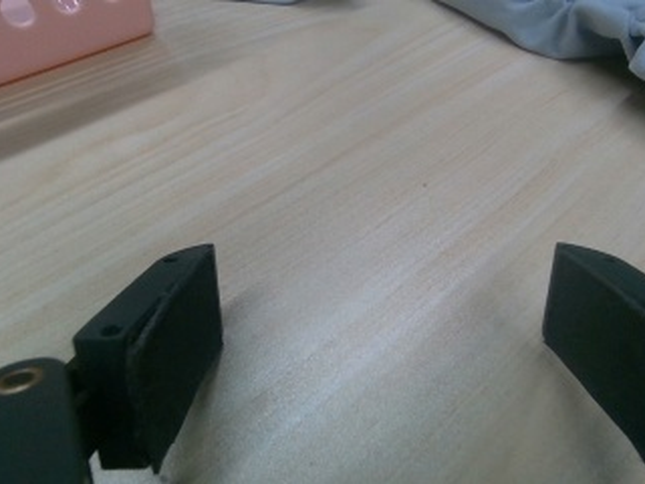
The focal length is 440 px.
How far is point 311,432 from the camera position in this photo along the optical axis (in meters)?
0.092

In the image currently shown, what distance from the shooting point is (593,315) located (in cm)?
7.6

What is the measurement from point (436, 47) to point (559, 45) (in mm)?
50

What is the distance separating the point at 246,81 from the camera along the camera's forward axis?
165mm

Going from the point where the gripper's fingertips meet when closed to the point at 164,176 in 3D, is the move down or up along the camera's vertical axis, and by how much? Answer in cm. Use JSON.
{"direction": "up", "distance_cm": 2.7}

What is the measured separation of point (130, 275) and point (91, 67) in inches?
3.90

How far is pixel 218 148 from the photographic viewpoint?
14.3cm

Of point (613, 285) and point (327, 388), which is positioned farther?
point (327, 388)

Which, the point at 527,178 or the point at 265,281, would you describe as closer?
the point at 265,281

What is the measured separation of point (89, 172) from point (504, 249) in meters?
0.125

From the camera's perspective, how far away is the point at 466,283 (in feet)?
0.375

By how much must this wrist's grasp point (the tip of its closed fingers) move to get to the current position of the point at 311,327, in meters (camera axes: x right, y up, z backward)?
(-0.017, -0.013, 0.007)

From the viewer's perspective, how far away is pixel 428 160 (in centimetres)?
14.2

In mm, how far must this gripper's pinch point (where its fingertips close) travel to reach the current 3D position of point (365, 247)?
10

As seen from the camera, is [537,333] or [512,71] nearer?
[537,333]

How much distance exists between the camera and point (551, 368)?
10.0cm

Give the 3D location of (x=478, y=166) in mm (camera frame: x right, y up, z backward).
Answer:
(51, 25, -141)

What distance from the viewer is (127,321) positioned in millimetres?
64

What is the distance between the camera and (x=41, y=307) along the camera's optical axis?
0.355 feet

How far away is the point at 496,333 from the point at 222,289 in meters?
0.069

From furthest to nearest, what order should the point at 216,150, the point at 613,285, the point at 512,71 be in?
the point at 512,71
the point at 216,150
the point at 613,285

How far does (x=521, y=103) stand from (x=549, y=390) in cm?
11.0

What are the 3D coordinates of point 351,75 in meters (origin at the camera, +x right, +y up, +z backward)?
(0.011, 0.065, -0.169)

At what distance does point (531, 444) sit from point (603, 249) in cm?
6.3

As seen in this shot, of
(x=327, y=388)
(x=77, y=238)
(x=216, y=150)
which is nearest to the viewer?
(x=327, y=388)

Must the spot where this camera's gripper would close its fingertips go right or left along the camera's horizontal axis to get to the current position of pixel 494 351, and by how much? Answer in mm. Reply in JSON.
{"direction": "right", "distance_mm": 27}

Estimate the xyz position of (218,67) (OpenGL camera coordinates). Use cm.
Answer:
(-4.0, 6.7, -17.1)
